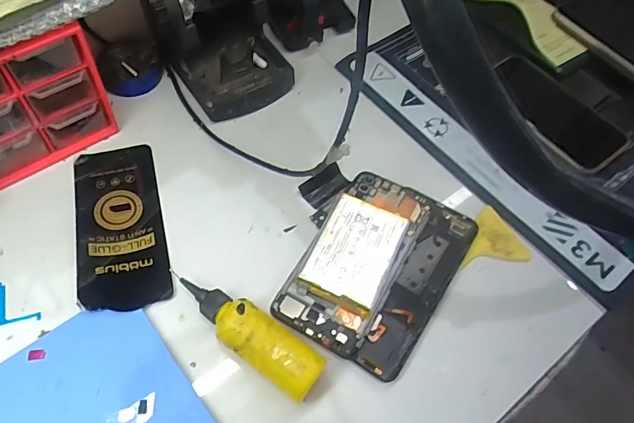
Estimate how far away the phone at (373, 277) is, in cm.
37.5
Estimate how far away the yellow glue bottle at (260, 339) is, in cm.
33.3
